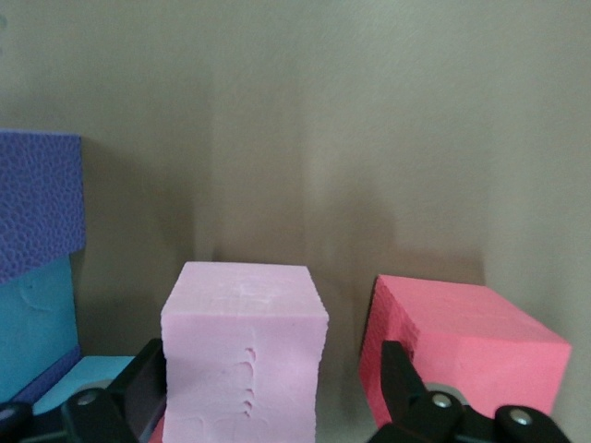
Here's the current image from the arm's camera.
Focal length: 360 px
whats closer to the camera pixel x=404, y=369 or pixel x=231, y=145
Tell me briefly. Pixel x=404, y=369 is closest.
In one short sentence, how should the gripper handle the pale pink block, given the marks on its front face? Grip it gently and evenly, as its surface appears soft and easily dented.
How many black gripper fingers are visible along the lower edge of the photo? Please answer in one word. Two
From the camera, how far is pixel x=264, y=425? Tell me briefly. It's roughly 13.7 centimetres from the lens.
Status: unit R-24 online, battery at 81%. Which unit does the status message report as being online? Unit R-24
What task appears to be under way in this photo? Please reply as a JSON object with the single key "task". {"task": "manipulating coloured blocks with a gripper"}
Please determine whether the pink block seen at x=246, y=354 is closer to the camera than pixel x=379, y=74. (Y/N) Y.
